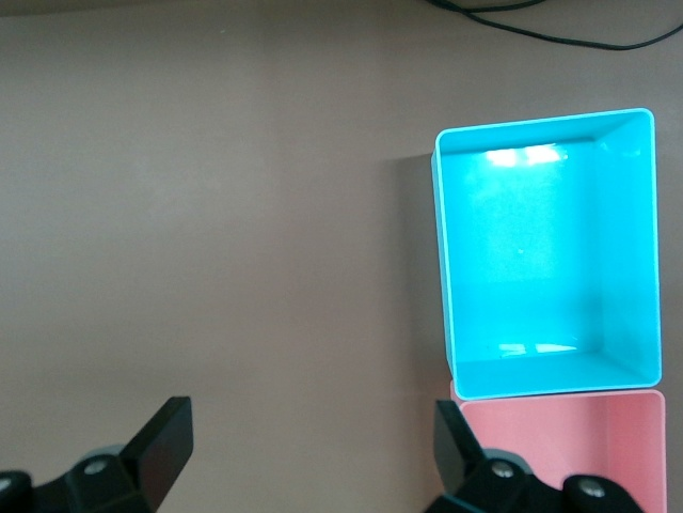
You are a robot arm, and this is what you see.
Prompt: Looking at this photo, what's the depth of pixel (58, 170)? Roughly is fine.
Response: 23 inches.

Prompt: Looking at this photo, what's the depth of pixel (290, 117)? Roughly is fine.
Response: 22 inches.

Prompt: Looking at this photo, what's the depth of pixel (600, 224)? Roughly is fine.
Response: 22 inches.

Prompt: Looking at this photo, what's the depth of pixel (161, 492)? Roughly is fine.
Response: 5 inches.

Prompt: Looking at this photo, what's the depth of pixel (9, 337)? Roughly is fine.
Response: 24 inches.

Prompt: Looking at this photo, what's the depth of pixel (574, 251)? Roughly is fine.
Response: 22 inches.

